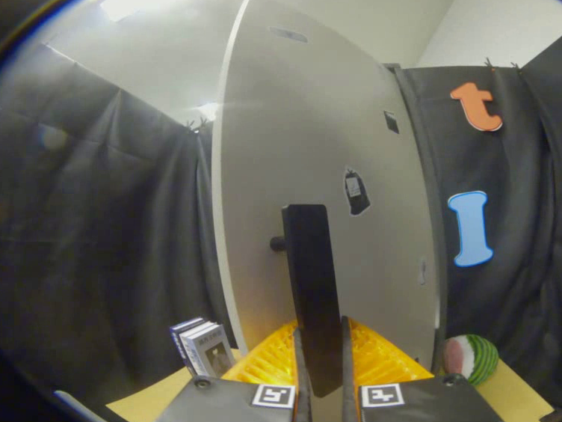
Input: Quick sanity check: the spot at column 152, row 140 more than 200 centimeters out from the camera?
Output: No.
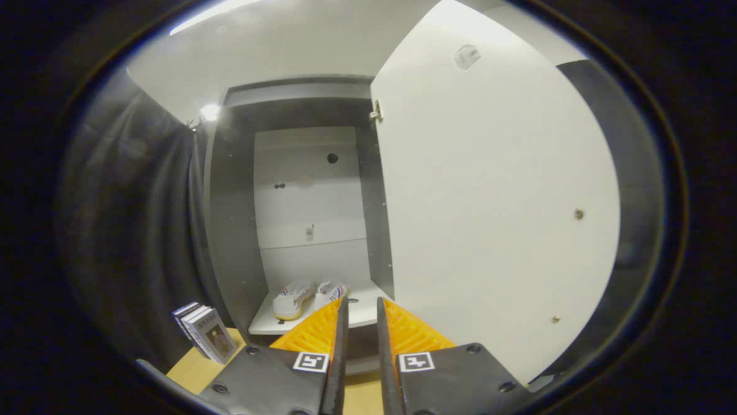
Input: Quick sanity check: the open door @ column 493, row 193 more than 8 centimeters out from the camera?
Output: Yes.
